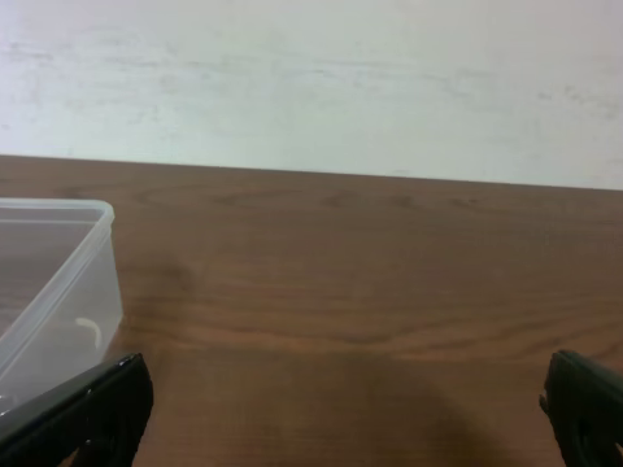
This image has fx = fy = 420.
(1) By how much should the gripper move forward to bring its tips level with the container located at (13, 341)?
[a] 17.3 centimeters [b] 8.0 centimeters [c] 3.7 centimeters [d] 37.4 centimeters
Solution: [b]
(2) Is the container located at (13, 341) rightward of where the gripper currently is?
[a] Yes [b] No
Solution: [b]
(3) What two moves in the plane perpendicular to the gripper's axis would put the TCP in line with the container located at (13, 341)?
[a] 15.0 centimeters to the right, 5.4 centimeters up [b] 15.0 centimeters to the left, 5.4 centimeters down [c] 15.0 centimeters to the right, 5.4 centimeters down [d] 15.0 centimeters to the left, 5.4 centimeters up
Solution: [b]
